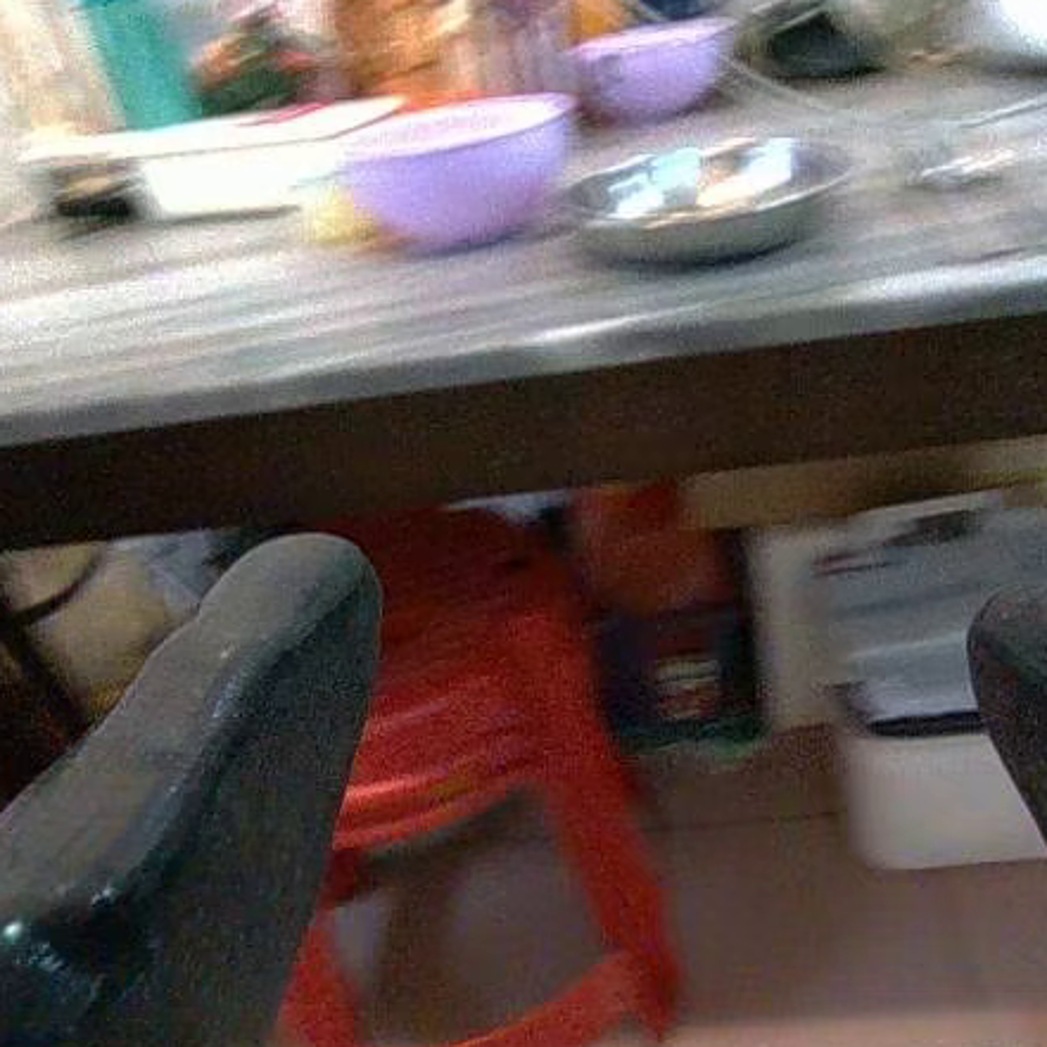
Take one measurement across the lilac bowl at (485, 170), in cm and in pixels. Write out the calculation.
Real span ≈ 12.6 cm
Edges: (353, 195), (565, 156)
Span in pixels = √((565 - 353)² + (195 - 156)²) = 216 px
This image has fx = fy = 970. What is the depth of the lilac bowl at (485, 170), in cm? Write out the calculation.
Depth = focal length × real span / span in pixels = 970 × 12.6 / 216 = 56.6 cm
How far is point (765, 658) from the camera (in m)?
1.161
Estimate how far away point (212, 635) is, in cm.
7.6
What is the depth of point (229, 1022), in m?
0.068
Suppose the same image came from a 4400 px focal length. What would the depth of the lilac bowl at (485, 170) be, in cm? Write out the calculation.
Depth = focal length × real span / span in pixels = 4400 × 12.6 / 216 = 256.7 cm
